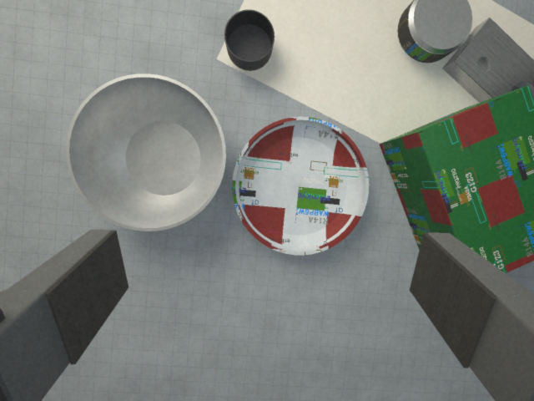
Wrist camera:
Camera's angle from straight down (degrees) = 5
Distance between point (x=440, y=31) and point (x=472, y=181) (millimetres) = 197
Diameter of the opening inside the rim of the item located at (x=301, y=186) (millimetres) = 172
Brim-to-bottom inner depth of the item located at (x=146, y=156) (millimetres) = 58
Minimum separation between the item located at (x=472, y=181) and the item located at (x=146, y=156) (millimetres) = 208
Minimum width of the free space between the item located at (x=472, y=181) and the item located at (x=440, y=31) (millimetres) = 74
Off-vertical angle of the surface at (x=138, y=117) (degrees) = 47
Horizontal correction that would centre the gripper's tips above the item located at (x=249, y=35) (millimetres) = 206
